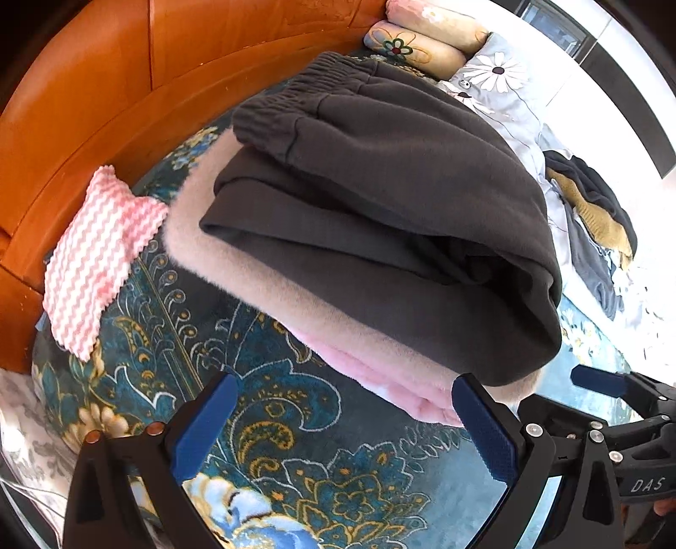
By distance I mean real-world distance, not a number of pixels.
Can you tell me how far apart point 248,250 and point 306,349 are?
144 mm

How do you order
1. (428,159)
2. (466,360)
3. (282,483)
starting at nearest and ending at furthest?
(428,159), (466,360), (282,483)

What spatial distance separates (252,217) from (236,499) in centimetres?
24.5

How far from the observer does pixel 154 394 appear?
0.631ft

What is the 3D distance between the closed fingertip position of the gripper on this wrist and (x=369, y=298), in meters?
0.035

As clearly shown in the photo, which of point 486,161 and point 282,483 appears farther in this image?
point 282,483

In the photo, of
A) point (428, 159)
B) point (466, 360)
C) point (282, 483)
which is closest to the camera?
point (428, 159)

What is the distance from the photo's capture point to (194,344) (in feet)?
0.741

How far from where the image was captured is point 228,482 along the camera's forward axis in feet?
0.582

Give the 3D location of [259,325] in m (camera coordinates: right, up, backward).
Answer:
(-0.082, -0.034, -0.250)

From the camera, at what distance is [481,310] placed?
0.490ft

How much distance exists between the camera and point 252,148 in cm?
12.8

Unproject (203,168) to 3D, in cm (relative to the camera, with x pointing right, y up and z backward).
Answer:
(-10.5, 9.3, -16.1)

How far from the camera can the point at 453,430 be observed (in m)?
0.252

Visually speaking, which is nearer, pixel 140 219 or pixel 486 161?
pixel 486 161

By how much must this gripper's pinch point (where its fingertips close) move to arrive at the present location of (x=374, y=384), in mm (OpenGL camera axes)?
(34, -59, -117)

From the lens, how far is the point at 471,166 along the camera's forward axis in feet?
0.352

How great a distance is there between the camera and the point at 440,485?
22.4cm

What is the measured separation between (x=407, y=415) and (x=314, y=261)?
20.5 centimetres

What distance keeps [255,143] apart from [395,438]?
28.1 centimetres

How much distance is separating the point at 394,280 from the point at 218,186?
11.9 cm

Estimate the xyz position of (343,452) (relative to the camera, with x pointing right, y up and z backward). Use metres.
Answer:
(0.003, -0.158, -0.219)

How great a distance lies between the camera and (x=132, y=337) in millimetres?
206

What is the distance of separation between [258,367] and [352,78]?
25.1cm

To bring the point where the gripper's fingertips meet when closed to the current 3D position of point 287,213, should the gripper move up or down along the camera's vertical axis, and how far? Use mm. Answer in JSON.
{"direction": "up", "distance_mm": 75}

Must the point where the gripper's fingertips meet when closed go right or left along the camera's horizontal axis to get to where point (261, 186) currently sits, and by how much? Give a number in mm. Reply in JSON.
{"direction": "left", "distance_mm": 42}

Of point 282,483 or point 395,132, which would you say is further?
point 282,483
